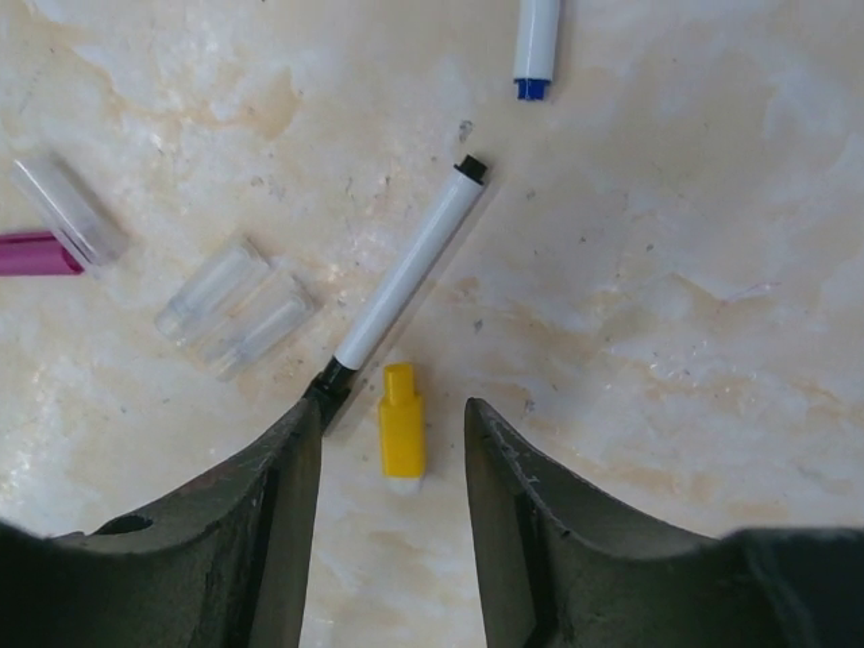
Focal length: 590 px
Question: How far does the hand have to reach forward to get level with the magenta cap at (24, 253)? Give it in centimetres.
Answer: About 6.1 cm, forward only.

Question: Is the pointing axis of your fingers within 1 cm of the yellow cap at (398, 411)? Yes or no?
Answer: No

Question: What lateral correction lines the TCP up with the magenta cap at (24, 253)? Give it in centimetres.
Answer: 12.2 cm to the left to line up with the magenta cap at (24, 253).

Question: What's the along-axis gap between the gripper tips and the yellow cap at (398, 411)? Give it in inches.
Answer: Something like 0.6 in.

